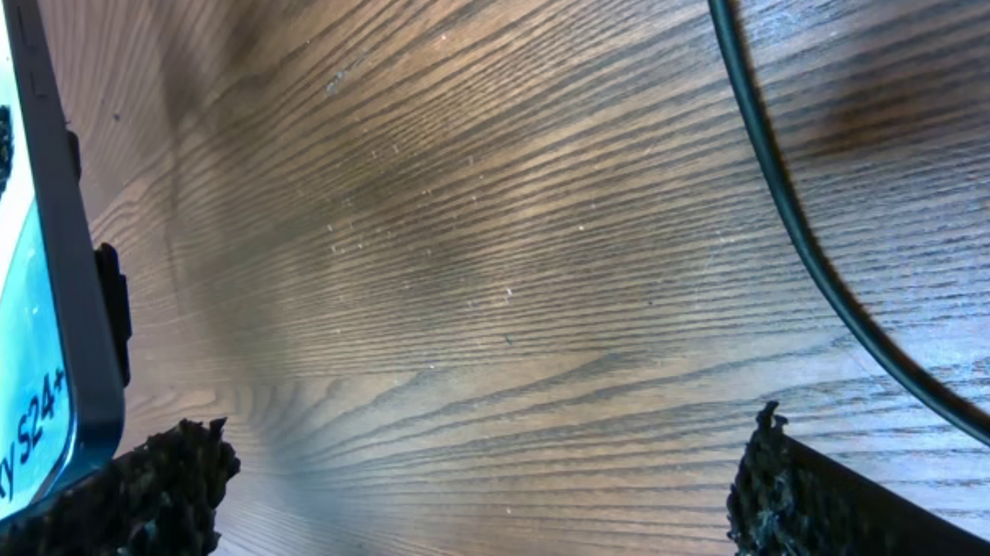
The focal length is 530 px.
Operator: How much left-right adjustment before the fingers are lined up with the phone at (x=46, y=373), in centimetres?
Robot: About 7.9 cm left, I think.
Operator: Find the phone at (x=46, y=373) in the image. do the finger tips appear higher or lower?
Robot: In the image, the finger tips appear lower than the phone at (x=46, y=373).
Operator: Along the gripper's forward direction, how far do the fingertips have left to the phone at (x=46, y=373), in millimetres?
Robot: 5 mm from the fingertips.
